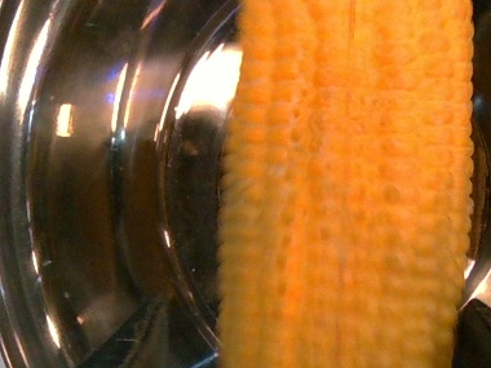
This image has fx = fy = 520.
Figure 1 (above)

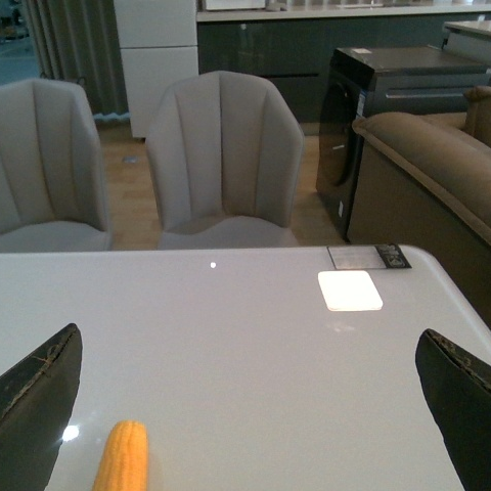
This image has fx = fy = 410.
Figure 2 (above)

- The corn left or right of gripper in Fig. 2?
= left
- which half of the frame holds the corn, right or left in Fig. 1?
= right
